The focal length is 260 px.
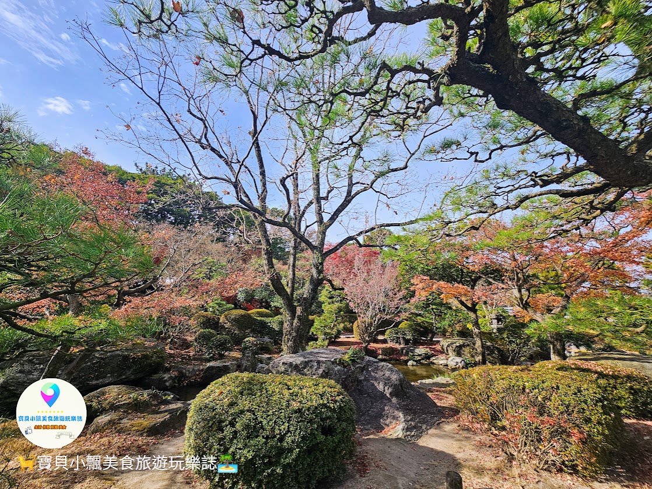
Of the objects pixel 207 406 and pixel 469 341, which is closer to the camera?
pixel 207 406

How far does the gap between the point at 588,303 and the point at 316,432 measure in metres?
4.32

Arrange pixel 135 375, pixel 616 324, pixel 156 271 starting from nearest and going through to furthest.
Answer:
pixel 156 271
pixel 616 324
pixel 135 375

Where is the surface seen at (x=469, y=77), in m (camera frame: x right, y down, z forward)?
(1.22, -1.43, 2.23)

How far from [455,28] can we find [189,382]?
843cm

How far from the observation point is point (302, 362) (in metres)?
4.91

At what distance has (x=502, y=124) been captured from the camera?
3.30 metres

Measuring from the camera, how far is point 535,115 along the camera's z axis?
2.25 metres

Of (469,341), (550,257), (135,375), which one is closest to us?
(550,257)

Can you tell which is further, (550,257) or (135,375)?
(135,375)

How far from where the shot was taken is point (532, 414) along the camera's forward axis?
3037 mm

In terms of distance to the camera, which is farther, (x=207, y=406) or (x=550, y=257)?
(x=550, y=257)

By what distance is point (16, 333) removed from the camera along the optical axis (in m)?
2.04

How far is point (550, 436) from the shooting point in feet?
9.68

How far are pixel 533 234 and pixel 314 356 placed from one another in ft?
13.9

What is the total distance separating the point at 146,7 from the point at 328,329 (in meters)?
10.6

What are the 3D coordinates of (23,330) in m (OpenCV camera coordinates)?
(-2.17, 0.62, 1.88)

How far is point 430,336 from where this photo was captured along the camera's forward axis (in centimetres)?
1285

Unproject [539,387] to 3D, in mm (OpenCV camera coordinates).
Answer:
(2647, 1769, 3238)

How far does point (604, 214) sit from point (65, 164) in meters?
14.9

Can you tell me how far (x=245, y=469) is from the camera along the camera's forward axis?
248 centimetres

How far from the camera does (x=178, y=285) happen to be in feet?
27.3

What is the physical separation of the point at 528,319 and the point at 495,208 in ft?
14.9
